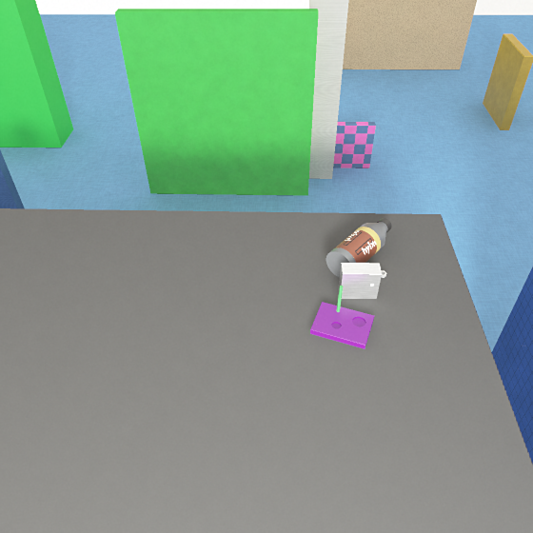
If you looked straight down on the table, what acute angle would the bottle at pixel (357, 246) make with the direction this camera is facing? 42 deg
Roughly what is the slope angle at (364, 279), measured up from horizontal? 89 deg
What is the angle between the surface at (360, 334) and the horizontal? 0 deg
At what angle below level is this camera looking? 43 deg
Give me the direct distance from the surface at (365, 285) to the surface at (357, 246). 3 in
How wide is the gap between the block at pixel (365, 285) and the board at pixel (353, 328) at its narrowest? 1 in
